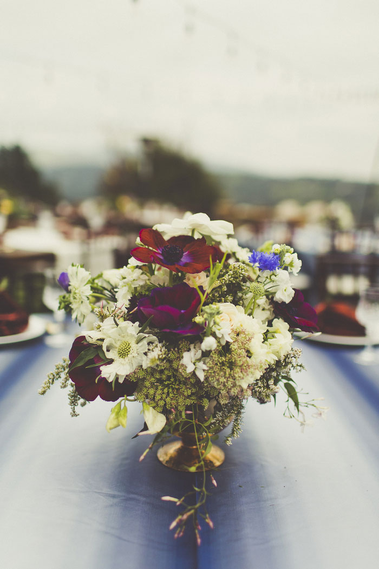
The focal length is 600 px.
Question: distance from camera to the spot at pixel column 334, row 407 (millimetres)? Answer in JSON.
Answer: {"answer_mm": 919}

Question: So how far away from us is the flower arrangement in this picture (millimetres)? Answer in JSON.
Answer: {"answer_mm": 639}

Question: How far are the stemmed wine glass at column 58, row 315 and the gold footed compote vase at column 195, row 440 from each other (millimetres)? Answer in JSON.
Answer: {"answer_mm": 613}

